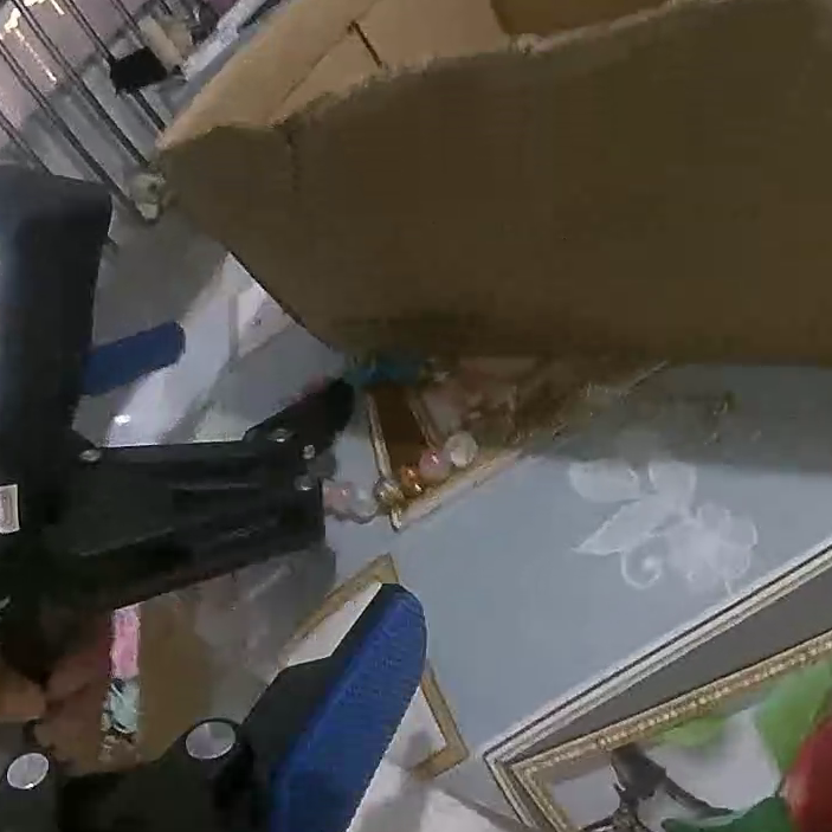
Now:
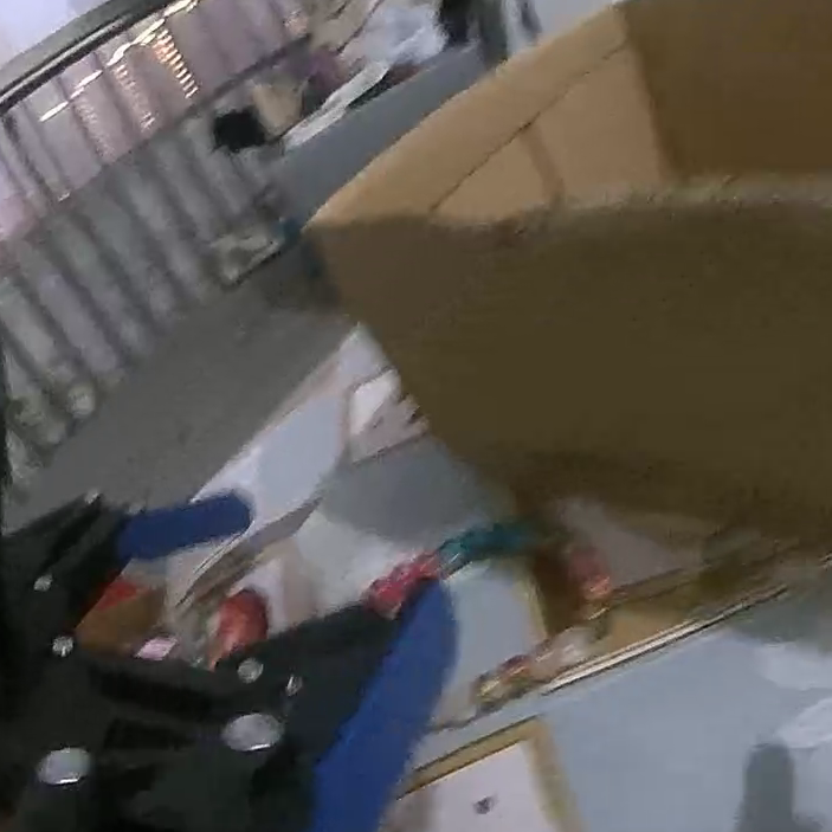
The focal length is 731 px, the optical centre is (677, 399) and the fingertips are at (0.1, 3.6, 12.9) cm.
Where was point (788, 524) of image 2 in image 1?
[590, 354]
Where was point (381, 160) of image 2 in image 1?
[219, 77]
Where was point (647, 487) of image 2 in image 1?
[470, 335]
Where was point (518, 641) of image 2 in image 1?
[369, 487]
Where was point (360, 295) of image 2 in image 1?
[202, 211]
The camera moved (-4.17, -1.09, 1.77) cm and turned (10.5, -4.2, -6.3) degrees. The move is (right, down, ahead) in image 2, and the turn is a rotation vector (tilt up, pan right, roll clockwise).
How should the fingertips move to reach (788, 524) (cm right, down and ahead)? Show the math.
In image 1: (590, 354)
Lens distortion: small
Without the rotation = (590, 354) rotated by (-10.5, 4.2, 6.3) degrees = (642, 482)
Disparity in x = 642 - 788 = -146 px
Pixels from centre = 642 - 677 = -35 px
Depth = (focal length * move right - pixels from centre * move ahead) / disparity = (731 * (-4.17) - (-35) * 1.77) / (-146) = (-3048.27 - (-61.95)) / (-146) = -2986.32 / (-146) = 20.5 cm
Right of the camera = (x - centre x) * depth / focal length = (788 - 677) * 20.5 / 731 = 3.1 cm
Down from the camera = (y - centre y) * depth / focal length = (524 - 399) * 20.5 / 731 = 3.5 cm
From the fingertips = (right, down, depth) - fingertips = (3.1, 3.5, 20.5) - (0.1, 3.6, 12.9) = (3.0, -0.1, 7.6) cm
If I closed now, would that point be between the fingertips? no
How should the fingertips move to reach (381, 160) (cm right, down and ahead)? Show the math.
In image 1: (219, 77)
Lens distortion: too large to triangulate
Depth ≈ 21.8 cm
Right of the camera ≈ -9.8 cm
Down from the camera ≈ -7.9 cm
From the fingertips = (right, down, depth) - fingertips = (-9.8, -7.9, 21.8) - (0.1, 3.6, 12.9) = (-9.9, -11.5, 8.9) cm
If I closed now, would that point be between the fingertips? no
